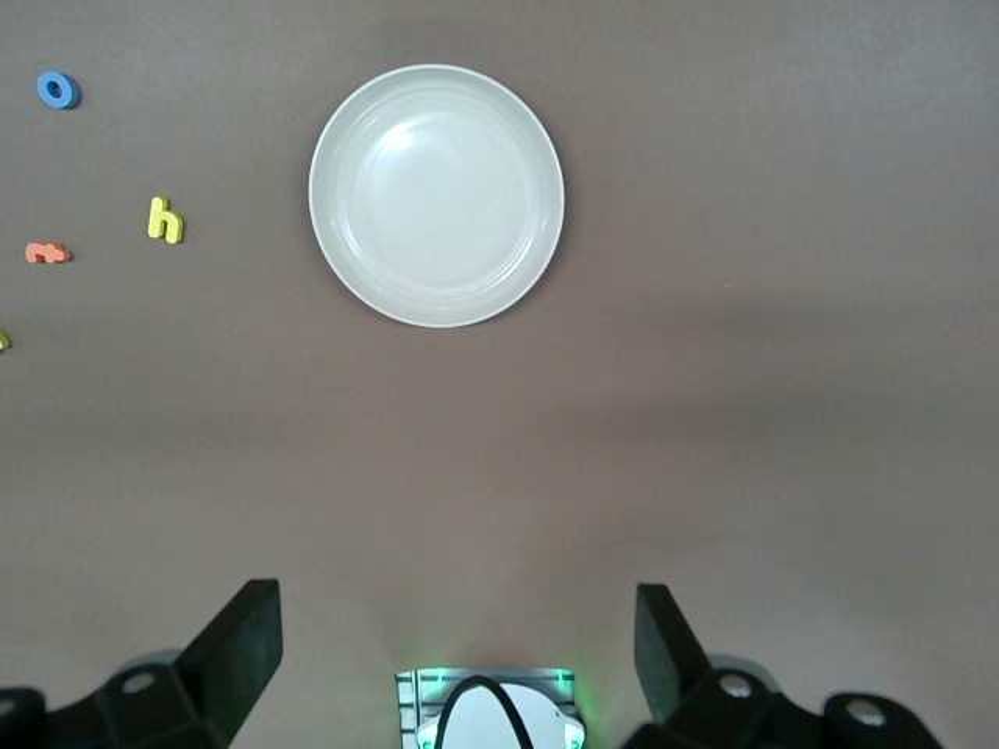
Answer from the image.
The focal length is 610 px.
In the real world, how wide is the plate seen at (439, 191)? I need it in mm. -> 198 mm.
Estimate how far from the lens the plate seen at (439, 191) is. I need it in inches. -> 19.1 in.
